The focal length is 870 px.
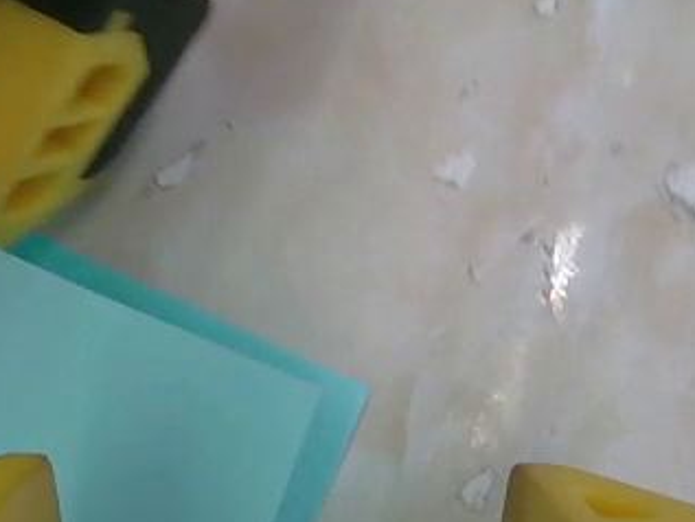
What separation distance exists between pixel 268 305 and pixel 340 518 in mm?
38

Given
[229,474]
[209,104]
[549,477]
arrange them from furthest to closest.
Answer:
[209,104] → [229,474] → [549,477]

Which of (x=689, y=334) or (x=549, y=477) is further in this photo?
(x=689, y=334)

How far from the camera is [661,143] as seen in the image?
153mm

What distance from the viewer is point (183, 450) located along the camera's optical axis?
123mm

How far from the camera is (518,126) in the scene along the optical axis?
6.24 inches

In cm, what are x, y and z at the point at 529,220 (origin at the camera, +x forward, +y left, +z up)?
(15.3, -3.1, 0.7)

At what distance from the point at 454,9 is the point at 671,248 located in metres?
0.060

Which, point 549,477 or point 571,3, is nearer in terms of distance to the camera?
point 549,477

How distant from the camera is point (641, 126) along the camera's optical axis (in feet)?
0.508

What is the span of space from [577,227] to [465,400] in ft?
0.116

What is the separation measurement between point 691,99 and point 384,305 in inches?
2.56

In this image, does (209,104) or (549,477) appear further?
(209,104)

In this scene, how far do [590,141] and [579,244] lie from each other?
1.9 centimetres

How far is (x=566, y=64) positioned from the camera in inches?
6.31

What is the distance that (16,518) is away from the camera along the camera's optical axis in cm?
8.1

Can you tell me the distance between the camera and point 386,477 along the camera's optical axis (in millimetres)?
146

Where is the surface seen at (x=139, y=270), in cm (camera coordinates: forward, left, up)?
(16.3, 4.0, -0.2)

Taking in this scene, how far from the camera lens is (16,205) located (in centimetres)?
13.5

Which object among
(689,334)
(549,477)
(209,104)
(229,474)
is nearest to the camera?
(549,477)

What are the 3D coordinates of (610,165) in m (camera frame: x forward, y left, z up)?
(0.154, -0.046, 0.017)

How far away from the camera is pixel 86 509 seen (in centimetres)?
12.7

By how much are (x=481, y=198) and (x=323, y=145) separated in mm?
31
